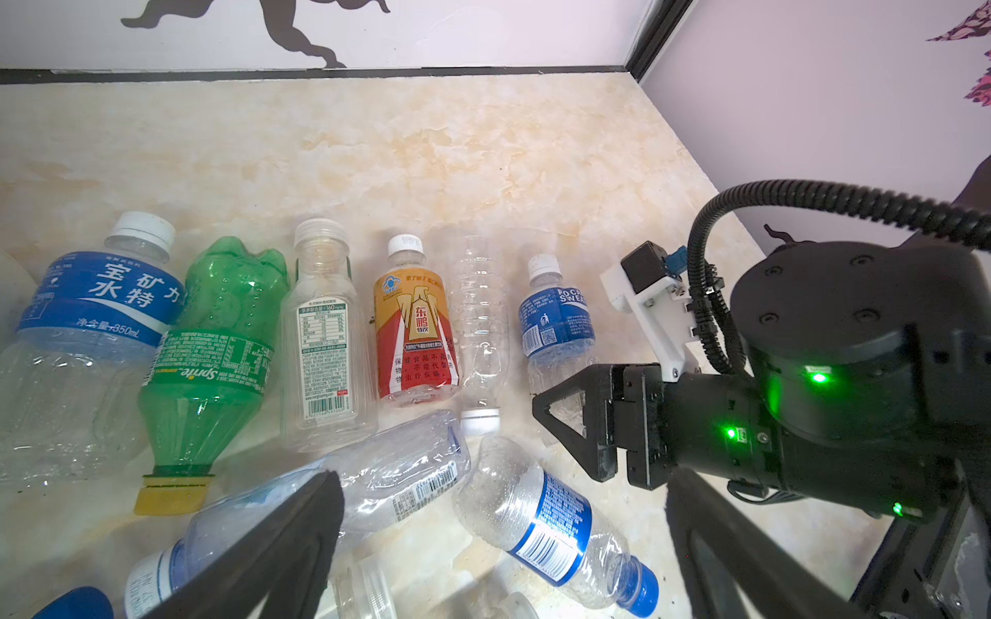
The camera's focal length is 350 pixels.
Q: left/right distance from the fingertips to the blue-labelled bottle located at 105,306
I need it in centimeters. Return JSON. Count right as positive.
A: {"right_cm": -22.8}
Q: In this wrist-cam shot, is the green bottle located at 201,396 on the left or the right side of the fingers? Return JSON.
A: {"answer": "left"}
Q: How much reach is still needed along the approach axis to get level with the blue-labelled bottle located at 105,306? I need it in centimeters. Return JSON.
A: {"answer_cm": 11.8}
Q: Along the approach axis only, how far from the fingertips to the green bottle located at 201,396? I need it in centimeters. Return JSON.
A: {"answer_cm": 9.7}
